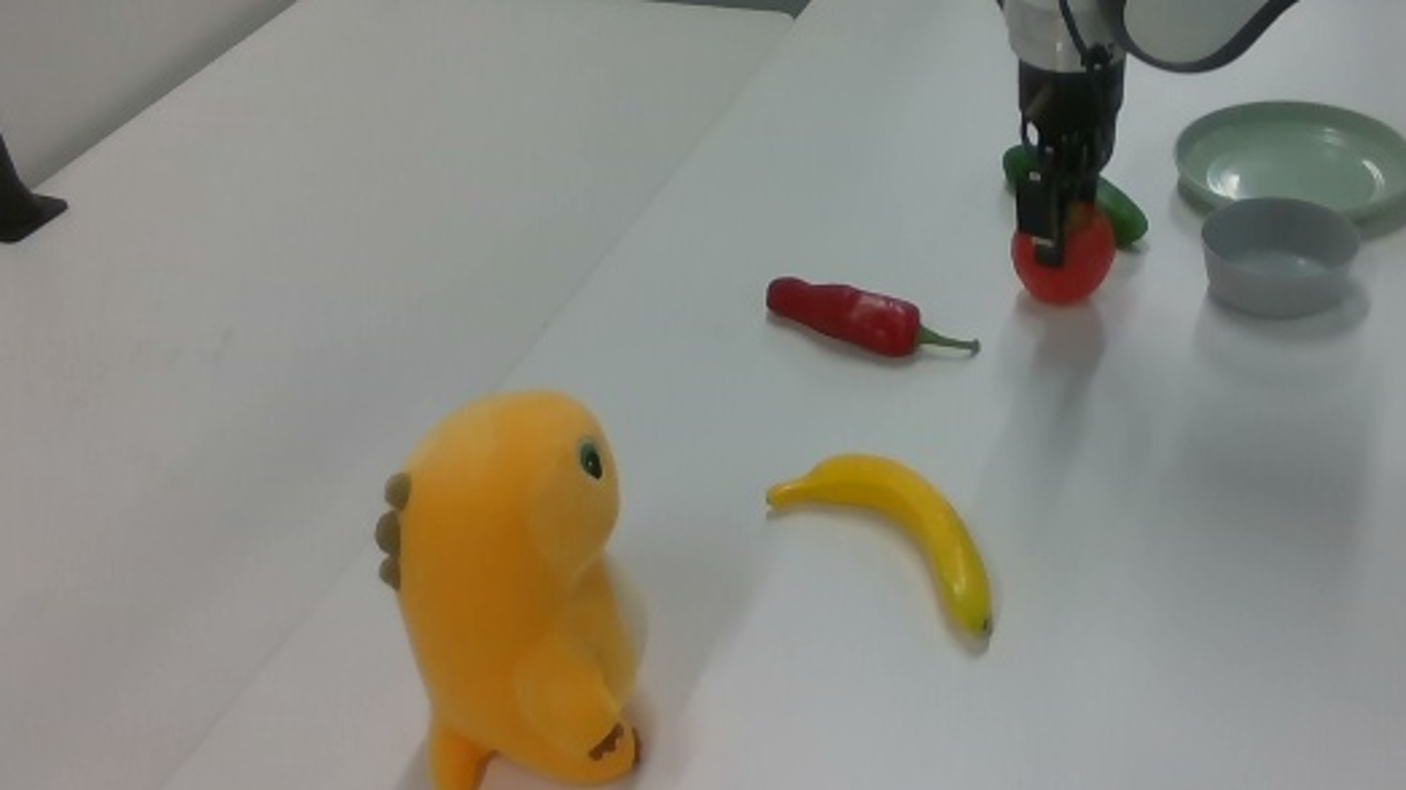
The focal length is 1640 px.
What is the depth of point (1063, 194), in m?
1.203
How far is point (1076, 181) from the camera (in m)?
1.197
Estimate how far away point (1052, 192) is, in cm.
116.8
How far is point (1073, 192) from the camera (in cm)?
119.9
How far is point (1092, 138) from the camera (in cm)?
121.2
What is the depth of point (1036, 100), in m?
1.157
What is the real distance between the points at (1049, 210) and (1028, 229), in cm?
3.1
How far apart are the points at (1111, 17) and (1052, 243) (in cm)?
25.3
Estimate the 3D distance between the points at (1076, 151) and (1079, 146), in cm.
0.4
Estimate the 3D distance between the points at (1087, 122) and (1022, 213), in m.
0.081
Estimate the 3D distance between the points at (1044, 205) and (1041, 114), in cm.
6.5
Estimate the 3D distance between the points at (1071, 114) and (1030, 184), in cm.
5.6
